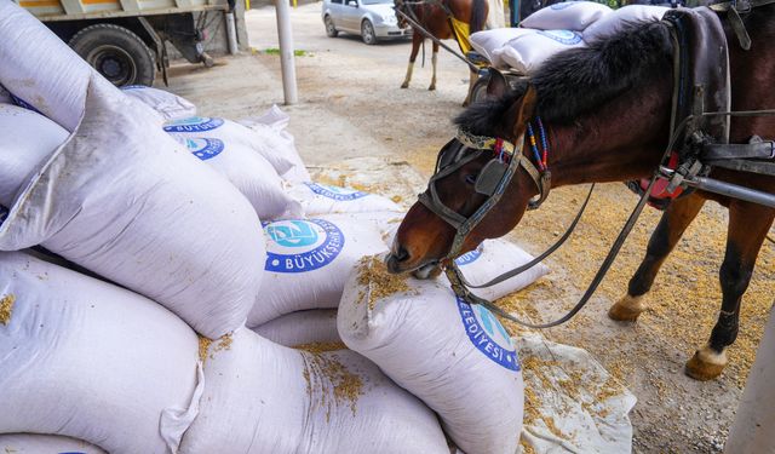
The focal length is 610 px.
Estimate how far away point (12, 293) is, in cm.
120.6
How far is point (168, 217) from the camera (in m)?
1.39
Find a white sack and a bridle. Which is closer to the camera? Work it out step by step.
White sack: pixel (310, 263), depth ≈ 189.8 cm
Bridle: pixel (494, 193), depth ≈ 152.3 cm
Compare the depths: 152.3 < 189.8
Closer to the camera: bridle
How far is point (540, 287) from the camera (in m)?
2.65
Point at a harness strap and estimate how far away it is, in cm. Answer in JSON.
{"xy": [589, 291], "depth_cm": 163.6}
